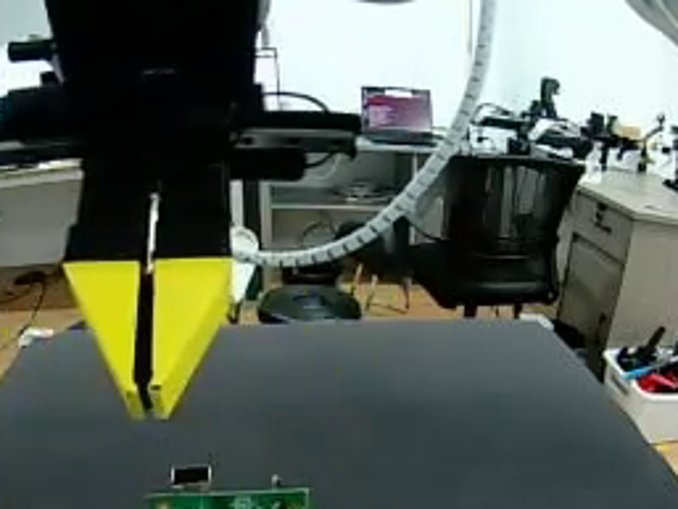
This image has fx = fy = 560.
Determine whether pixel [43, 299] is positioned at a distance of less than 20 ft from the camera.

Yes.

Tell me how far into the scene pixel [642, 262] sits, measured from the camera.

Somewhere near 5.8 ft.

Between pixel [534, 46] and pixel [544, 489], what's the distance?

Estimated: 10.0 ft.

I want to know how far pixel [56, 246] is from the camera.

It's about 9.9 ft away.

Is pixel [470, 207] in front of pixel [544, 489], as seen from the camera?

No.

